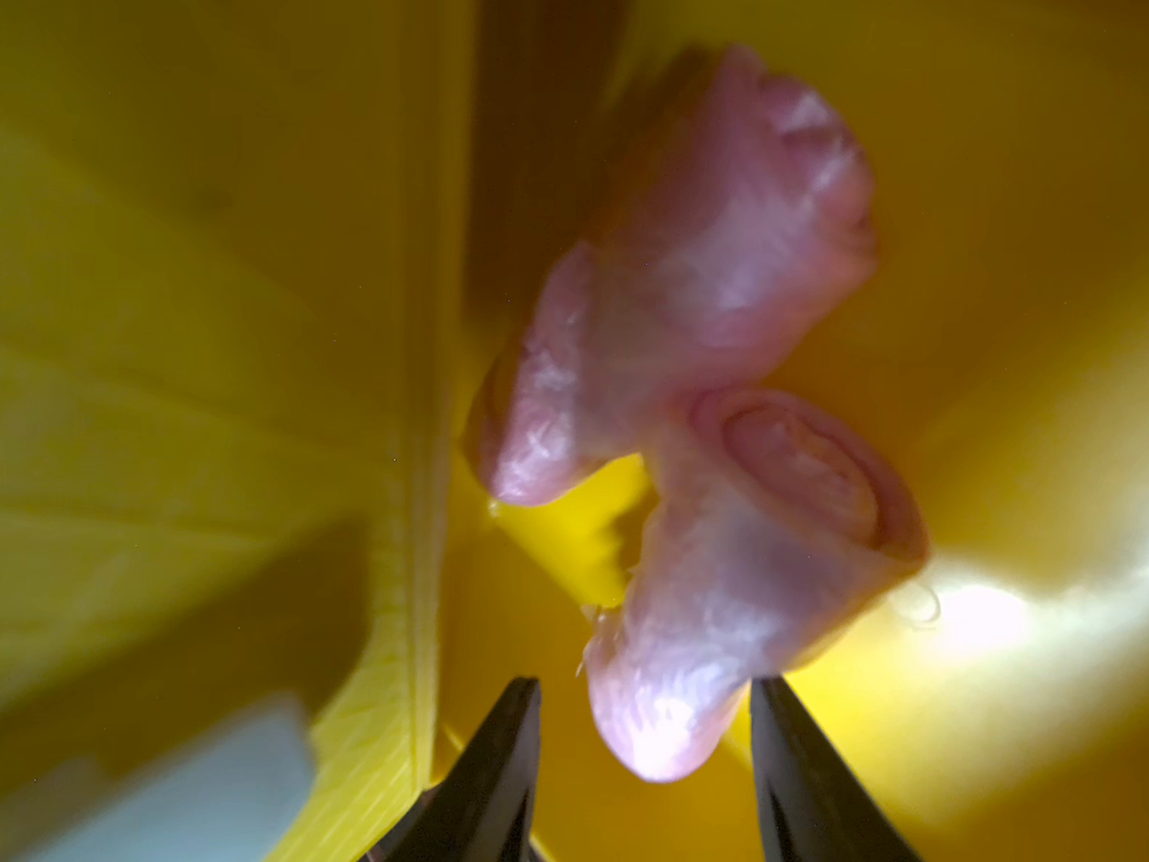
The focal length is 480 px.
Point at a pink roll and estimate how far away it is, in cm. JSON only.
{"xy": [783, 531], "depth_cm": 7.4}
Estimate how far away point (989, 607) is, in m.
0.09
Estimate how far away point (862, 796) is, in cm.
6.3
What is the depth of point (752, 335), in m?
0.08
